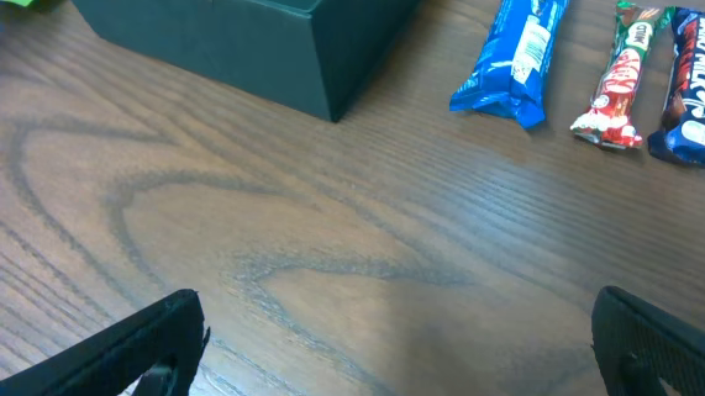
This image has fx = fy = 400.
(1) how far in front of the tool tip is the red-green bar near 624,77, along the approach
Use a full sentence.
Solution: To be level with the red-green bar near 624,77, the gripper must still advance 16.0 cm.
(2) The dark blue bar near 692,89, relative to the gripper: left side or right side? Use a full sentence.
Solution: From the hand's current position, the dark blue bar near 692,89 is to the right.
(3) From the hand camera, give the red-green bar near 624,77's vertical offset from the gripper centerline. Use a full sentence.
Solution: To line the gripper up with the red-green bar near 624,77 in its own frame, it must move 2.7 cm up.
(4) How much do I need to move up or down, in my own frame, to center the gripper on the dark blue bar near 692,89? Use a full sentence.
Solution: Aligning the fingers with the dark blue bar near 692,89, as seen in the wrist camera, takes a vertical move of 2.2 cm up.
